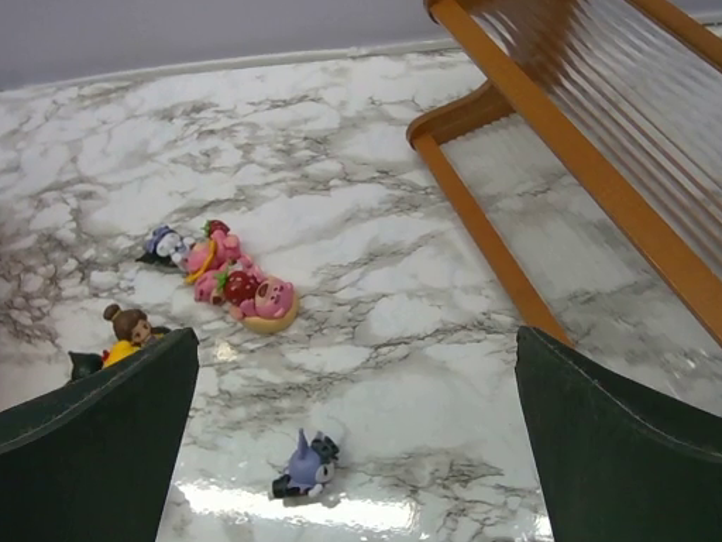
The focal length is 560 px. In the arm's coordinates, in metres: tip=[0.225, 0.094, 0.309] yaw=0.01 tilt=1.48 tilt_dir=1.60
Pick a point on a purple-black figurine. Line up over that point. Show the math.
Purple-black figurine: at (310, 466)
Going straight down, the gripper lands at: (459, 533)
Gap right in the image ≈ -0.101 m
Gap up in the image ≈ 0.045 m
Image right, in the arm's axes = (cos(yaw), sin(yaw)) = (cos(0.01), sin(0.01)) = (1.000, 0.010)
Image up, in the arm's axes = (-sin(yaw), cos(yaw)) = (-0.010, 1.000)
Move = gap right · image right + gap up · image up = -0.101 · (1.000, 0.010) + 0.045 · (-0.010, 1.000) = (-0.101, 0.044) m
Target = tip + move = (0.225, 0.094) + (-0.101, 0.044) = (0.124, 0.138) m
Length of the move = √((-0.101)² + 0.044²) = 0.110 m
Lined up before moving (within 0.02 m)? 0.110 ≥ 0.02, so no
